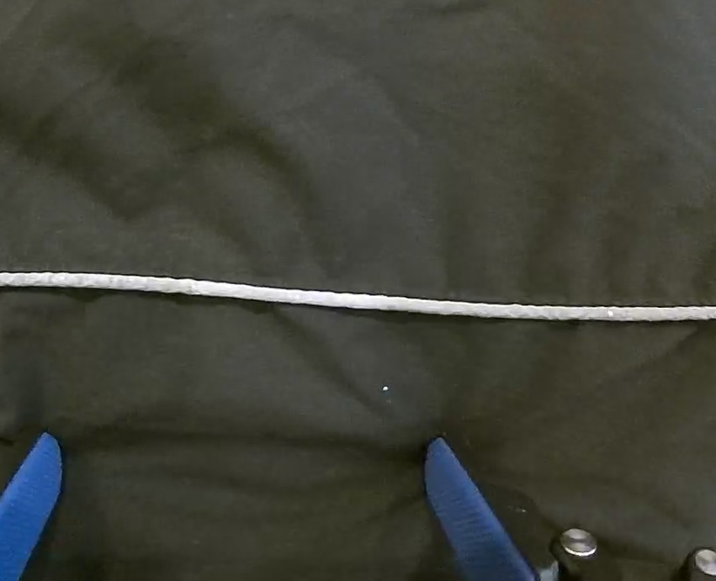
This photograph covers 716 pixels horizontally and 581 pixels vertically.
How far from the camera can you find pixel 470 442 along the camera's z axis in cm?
10.5

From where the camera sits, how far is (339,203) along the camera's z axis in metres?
0.10

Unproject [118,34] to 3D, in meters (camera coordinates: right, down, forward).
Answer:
(-0.050, -0.058, 0.096)

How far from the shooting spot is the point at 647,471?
10.6 cm

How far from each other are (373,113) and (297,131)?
1.7 centimetres

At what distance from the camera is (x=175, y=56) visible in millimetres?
97

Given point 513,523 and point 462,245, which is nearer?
point 513,523

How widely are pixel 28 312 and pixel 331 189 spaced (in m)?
0.07

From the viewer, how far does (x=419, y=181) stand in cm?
10.6

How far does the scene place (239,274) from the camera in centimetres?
9.9

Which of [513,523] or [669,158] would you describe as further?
[669,158]

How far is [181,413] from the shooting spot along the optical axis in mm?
95

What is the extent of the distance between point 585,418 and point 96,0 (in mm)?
146

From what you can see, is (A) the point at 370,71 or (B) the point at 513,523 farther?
(A) the point at 370,71

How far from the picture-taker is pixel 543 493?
103 mm

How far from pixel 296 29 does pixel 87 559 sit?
0.407ft

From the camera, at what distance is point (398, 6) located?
107 mm

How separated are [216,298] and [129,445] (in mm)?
36

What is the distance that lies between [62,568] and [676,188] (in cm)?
17.2

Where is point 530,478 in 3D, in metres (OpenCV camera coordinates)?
(0.039, 0.039, 0.103)

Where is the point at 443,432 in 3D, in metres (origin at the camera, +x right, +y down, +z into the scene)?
(0.019, 0.029, 0.104)
